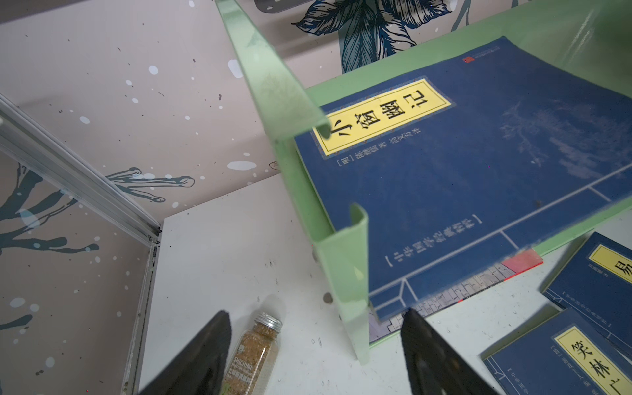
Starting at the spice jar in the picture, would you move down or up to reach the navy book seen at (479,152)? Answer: Up.
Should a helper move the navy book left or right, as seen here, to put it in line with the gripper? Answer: Left.
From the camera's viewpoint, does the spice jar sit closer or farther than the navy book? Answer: Farther.
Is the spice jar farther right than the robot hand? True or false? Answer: False.
